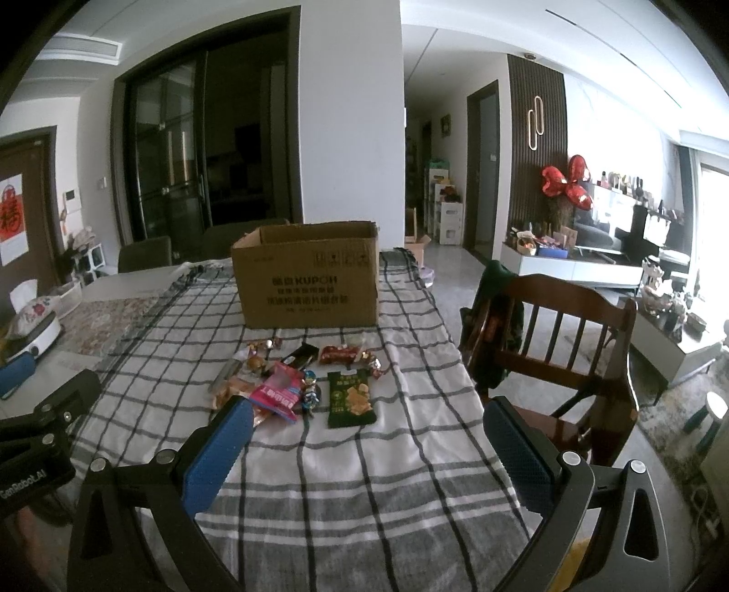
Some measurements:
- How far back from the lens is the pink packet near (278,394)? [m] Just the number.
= 0.29
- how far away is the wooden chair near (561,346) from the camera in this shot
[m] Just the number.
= 1.58
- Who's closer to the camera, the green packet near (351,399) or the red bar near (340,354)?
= green packet
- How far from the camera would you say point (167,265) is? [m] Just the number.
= 0.90
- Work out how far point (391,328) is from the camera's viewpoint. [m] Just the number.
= 0.46
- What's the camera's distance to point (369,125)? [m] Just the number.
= 1.31
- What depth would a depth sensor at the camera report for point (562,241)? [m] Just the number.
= 2.08
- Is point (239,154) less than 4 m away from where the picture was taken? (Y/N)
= Y.
